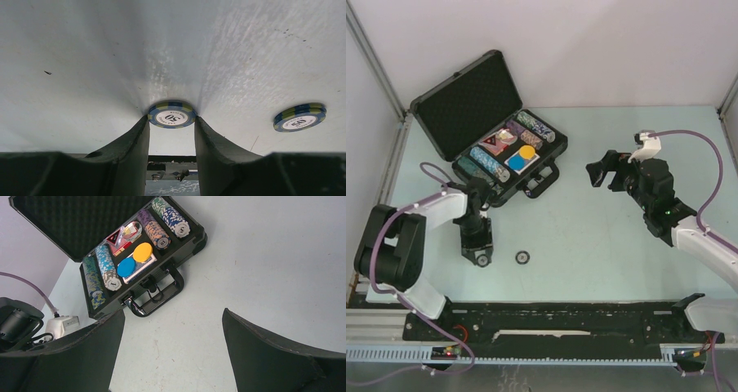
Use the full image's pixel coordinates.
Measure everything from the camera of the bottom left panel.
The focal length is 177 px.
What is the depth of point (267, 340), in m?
0.084
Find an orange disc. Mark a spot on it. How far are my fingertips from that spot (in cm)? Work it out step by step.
Where the fingertips would meet: pixel (172, 314), depth ≈ 14.9 cm
Orange disc: pixel (142, 252), depth ≈ 40.4 cm
Forward = object depth − fingertip depth = 40.4 − 14.9 = 25.5 cm
Right of the fingertips ≈ -7.2 cm
Down from the fingertips ≈ -11.1 cm
Distance = √(forward² + right² + down²) = √(25.5² + (-7.2)² + (-11.1)²) = 28.7 cm
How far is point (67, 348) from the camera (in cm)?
7.3
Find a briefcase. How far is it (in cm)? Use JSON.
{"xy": [61, 224], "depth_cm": 47.5}
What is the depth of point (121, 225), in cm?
49.4
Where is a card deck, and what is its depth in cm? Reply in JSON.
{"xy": [140, 268], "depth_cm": 39.5}
